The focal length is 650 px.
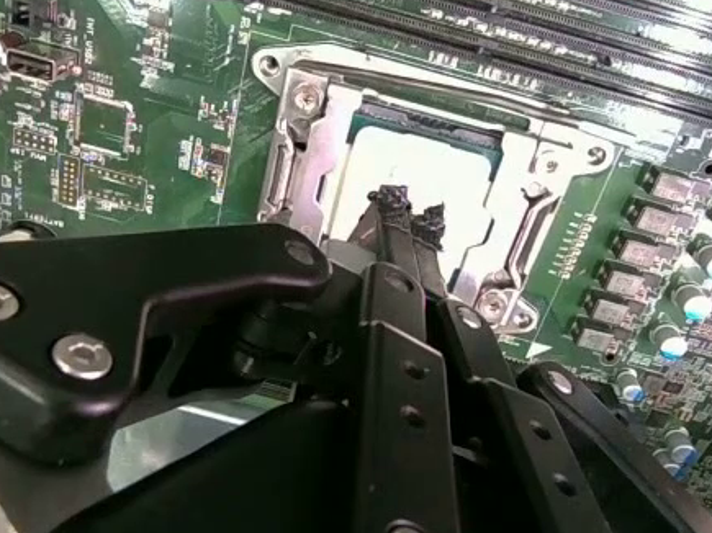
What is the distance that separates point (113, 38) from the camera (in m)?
0.180

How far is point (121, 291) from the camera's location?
8.3 centimetres

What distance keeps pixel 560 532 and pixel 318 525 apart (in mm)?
28

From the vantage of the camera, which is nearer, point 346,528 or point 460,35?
point 346,528

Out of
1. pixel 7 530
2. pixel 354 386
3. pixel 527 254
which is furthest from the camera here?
pixel 527 254

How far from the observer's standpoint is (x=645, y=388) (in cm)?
21.2

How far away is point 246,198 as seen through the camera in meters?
0.197

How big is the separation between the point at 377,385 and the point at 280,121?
0.114 metres

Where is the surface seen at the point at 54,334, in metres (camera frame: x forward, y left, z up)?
(0.072, 0.034, -0.008)

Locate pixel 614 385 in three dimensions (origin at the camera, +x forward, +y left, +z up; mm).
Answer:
(214, -85, -39)

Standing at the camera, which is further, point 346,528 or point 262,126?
point 262,126

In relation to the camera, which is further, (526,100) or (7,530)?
(526,100)

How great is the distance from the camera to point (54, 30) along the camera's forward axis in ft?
0.590

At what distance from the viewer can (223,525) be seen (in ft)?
0.211

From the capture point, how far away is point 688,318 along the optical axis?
194 mm

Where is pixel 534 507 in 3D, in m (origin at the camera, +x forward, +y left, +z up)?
(0.077, -0.021, -0.029)

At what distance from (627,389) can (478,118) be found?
0.329 ft

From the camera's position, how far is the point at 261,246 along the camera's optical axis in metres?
0.109

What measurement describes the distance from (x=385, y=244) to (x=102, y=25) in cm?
10.6

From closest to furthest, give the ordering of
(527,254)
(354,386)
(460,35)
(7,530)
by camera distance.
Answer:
(7,530)
(354,386)
(460,35)
(527,254)

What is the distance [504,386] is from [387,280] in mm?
30

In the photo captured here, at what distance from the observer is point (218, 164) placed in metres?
0.193

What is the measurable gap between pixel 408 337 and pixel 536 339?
12.2cm
